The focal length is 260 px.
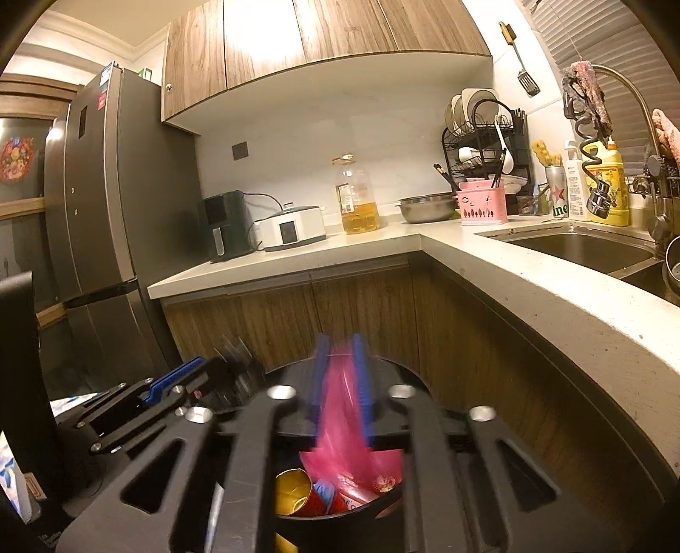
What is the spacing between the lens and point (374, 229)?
105.2 centimetres

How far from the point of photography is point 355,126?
1149 mm

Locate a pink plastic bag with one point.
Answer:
(344, 433)

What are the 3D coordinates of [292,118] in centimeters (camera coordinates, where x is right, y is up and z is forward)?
(-23.7, 81.9, 115.2)

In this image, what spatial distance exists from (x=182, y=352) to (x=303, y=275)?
606 millimetres

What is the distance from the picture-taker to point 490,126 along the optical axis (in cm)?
73.5

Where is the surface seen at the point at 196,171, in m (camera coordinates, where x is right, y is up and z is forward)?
(-0.779, 0.586, 1.201)

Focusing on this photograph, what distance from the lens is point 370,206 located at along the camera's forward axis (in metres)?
1.04

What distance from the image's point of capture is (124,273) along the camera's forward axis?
0.69m

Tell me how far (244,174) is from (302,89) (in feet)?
1.73

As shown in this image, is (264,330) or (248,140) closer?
(264,330)

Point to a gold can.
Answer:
(291, 493)

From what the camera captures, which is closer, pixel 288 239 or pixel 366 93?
pixel 288 239

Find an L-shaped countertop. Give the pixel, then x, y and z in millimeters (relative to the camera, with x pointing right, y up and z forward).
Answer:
[382, 242], at (122, 98, 714)

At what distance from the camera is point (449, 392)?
66.9cm

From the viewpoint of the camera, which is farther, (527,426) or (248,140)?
(248,140)

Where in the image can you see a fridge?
(106, 204)

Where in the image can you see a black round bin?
(340,516)

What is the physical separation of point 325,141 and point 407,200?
0.52 m

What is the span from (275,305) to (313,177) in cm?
72.0

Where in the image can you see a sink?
(582, 246)

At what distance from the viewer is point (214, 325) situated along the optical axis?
32.87 inches

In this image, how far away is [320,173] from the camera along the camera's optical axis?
47.85 inches
